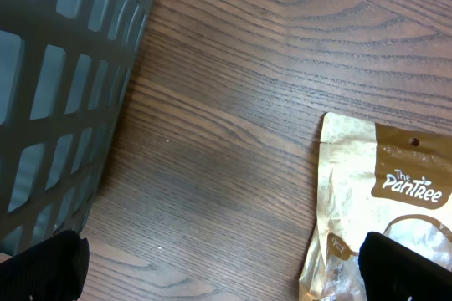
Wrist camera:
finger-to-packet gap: 0.205 m
